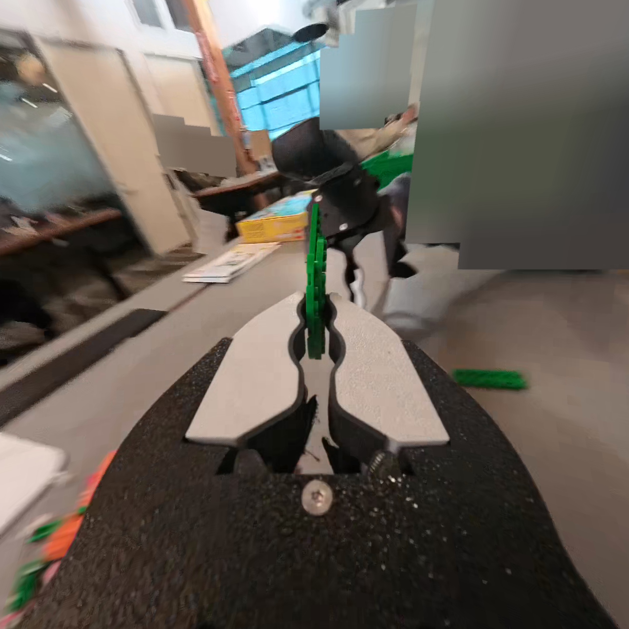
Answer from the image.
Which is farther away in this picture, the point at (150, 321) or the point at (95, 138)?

the point at (95, 138)

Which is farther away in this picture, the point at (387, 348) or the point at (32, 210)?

the point at (32, 210)

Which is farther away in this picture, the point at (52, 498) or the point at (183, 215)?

the point at (183, 215)

